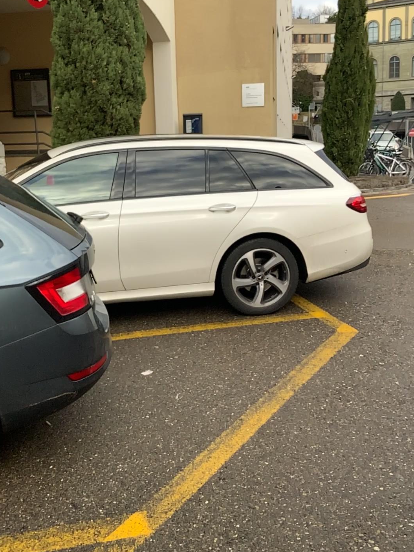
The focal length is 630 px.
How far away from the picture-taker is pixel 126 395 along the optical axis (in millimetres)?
3743

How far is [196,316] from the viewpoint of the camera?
5.02 m

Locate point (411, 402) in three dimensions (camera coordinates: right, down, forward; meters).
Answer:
(1.14, 0.70, 3.59)

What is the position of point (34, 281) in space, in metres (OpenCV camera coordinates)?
(-0.75, 0.02, 2.75)

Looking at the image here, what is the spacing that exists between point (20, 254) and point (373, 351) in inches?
102

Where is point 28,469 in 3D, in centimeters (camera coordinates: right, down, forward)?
(-83, 90, 296)

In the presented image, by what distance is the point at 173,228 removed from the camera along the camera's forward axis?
16.0 feet

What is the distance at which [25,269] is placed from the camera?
8.94 feet

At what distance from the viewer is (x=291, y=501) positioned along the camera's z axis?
2708 mm

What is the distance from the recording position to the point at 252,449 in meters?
3.14

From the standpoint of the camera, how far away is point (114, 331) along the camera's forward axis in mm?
4762

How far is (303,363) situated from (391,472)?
1303mm

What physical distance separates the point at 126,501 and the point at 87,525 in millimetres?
211

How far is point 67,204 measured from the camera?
4723mm

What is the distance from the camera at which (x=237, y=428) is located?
11.0 ft

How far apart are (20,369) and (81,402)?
0.95m
